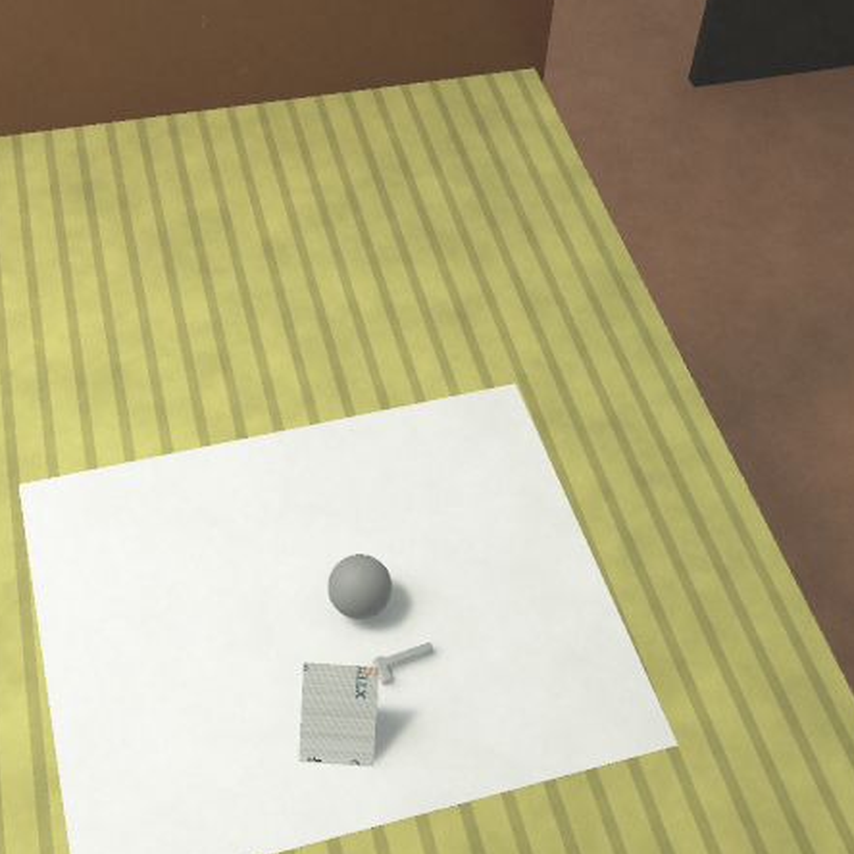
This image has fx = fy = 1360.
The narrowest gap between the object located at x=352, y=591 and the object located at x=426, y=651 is 3 centimetres.
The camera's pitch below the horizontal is 51°.
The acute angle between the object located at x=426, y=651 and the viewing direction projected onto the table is 63°.
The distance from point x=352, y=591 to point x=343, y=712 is 9 centimetres.
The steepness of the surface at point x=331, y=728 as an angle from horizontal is 53°.
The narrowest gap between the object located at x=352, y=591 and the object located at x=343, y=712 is 6 centimetres.
